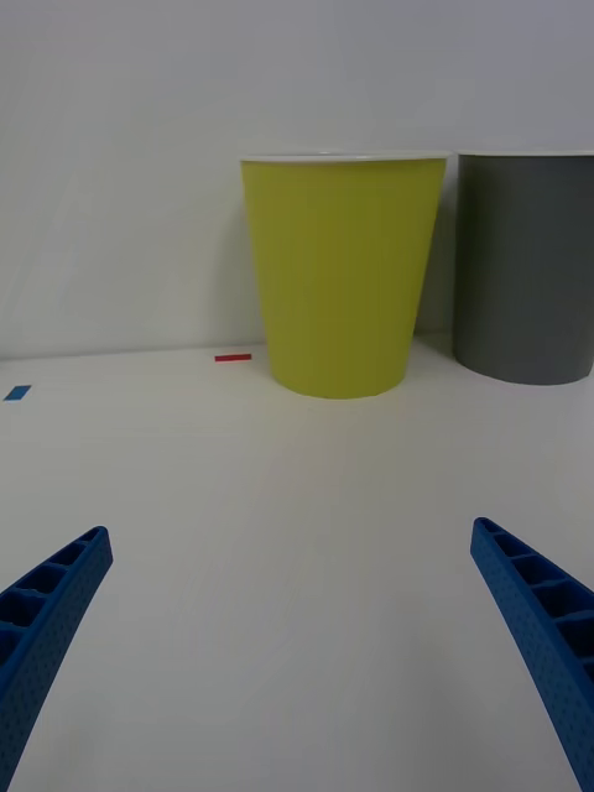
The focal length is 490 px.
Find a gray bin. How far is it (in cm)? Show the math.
Pixel: (527, 272)
Opposite edges: (524, 155), (524, 381)
Size in pixels = 381 - 155 = 226 px
True size ≈ 22.6 cm
Depth = focal length · true size / size in pixels = 490 · 22.6 / 226 = 49.0 cm
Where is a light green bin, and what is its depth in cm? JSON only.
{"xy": [340, 279], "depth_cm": 43.9}
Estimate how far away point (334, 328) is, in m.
0.466
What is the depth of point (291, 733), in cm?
22.1
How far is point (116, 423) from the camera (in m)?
0.473
